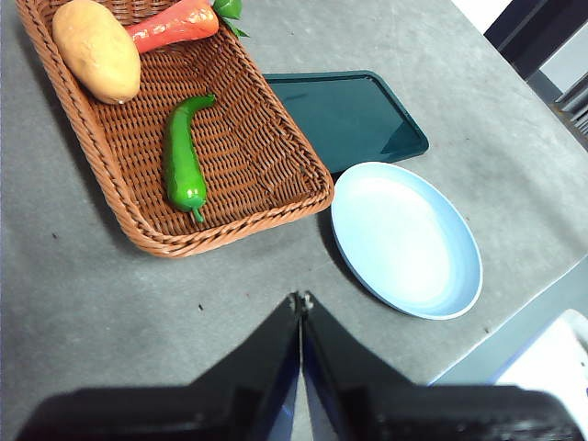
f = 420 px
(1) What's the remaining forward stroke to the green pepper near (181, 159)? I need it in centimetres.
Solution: 24
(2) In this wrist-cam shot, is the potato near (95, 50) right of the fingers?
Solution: no
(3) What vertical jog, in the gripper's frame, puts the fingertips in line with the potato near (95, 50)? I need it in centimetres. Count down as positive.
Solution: -8
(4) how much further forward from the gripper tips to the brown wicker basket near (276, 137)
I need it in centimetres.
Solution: 31
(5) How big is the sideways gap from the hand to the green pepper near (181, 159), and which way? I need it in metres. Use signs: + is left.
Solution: 0.10
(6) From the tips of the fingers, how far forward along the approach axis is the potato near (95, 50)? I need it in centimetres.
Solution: 26
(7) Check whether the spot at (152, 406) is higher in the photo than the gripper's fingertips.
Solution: no
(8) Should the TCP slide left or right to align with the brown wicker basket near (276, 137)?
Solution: left
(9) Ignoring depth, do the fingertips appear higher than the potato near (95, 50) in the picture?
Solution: no
